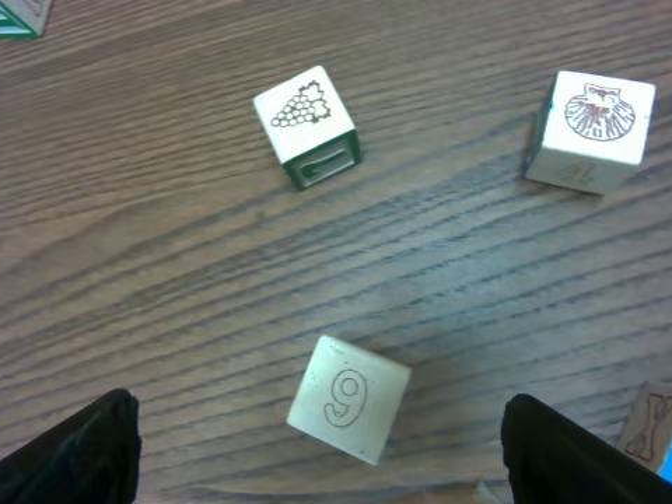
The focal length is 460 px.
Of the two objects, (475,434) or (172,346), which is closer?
(475,434)

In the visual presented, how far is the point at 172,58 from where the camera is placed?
8.56 inches

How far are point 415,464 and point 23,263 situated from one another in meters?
0.19

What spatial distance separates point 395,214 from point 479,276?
4.0 cm

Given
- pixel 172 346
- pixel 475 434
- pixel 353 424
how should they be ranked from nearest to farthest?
pixel 353 424
pixel 475 434
pixel 172 346

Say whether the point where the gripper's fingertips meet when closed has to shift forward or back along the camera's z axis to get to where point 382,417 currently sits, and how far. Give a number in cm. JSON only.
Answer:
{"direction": "forward", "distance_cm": 4.1}

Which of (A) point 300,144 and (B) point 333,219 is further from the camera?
(B) point 333,219

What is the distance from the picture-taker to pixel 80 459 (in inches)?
2.81

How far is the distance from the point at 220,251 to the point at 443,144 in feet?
0.33

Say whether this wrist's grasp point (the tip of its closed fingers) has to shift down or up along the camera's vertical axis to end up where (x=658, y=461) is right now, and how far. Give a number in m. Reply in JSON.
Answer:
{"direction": "down", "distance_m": 0.022}

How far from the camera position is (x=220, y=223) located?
19.3cm

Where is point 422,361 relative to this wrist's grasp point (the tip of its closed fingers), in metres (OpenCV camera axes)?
(0.033, 0.006, 0.072)

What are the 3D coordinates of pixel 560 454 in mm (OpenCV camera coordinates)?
(36, 33, 73)

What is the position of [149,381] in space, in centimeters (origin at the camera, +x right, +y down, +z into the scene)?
(-7.6, 5.2, 18.3)

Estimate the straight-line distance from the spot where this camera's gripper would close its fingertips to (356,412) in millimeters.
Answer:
46

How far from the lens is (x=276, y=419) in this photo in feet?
0.56

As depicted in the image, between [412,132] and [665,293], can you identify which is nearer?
[665,293]

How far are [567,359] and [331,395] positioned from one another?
85 mm

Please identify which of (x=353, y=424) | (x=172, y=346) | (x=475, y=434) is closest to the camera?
(x=353, y=424)

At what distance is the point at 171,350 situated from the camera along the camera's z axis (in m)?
0.18

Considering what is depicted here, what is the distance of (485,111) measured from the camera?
18.5cm

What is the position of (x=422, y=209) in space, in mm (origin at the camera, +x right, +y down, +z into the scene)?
(34, -17, 180)

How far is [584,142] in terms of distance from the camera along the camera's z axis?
14.4cm

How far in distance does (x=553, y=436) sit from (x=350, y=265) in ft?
0.36

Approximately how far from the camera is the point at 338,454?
164 millimetres

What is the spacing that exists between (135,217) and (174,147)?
0.119ft

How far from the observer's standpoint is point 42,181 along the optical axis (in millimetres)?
214
